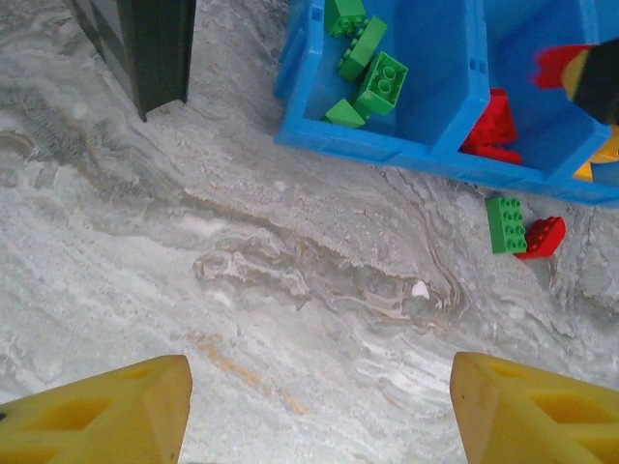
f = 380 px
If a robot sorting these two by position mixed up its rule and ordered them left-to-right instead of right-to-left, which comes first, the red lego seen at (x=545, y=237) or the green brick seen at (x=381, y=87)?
The green brick
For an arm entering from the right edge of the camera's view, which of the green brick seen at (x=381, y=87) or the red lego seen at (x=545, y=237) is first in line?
The red lego
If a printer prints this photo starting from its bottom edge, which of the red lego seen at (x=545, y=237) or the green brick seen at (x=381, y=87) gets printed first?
The red lego
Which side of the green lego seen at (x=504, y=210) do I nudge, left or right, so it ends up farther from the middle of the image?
Left
